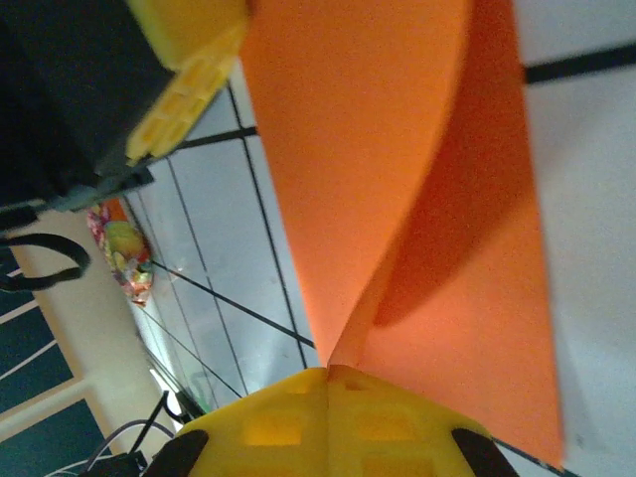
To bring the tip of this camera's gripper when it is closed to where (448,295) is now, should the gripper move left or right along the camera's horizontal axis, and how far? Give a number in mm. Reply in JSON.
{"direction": "right", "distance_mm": 35}

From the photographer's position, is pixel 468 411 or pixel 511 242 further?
pixel 468 411

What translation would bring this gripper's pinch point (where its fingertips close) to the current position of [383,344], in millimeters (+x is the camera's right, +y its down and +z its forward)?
(22, 3, 50)

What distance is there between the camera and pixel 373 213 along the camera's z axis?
121mm

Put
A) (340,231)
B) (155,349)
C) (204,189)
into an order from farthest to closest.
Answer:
(155,349), (204,189), (340,231)

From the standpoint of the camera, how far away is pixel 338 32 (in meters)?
0.11

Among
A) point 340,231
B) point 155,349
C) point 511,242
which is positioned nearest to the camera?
point 511,242

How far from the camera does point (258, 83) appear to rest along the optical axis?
14.2 centimetres

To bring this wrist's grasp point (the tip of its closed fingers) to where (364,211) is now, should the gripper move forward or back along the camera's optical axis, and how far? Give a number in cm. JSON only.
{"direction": "forward", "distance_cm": 3.1}

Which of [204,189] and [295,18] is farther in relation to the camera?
[204,189]

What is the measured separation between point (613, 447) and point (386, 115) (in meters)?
0.10

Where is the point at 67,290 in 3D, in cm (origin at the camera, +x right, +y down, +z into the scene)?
(-40.2, 7.7, 62.4)

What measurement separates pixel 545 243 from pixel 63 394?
77.4cm

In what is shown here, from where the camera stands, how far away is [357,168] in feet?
0.39

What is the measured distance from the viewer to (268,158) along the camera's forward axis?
6.10 inches

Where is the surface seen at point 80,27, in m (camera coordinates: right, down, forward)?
(-0.062, -0.056, 0.101)

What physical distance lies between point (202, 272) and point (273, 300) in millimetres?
94

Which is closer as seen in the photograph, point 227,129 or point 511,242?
point 511,242

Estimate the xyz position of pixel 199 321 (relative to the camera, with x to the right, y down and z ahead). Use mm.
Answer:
(-100, 66, 330)

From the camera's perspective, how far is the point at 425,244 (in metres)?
0.11

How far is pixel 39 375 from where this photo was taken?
62.0 centimetres

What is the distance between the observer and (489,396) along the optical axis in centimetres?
11.3

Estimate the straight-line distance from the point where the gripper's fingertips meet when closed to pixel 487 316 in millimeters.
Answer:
46

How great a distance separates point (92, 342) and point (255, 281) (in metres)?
0.59

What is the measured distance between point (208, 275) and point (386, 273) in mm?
171

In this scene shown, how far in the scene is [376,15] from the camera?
95 millimetres

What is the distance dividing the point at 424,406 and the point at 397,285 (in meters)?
0.06
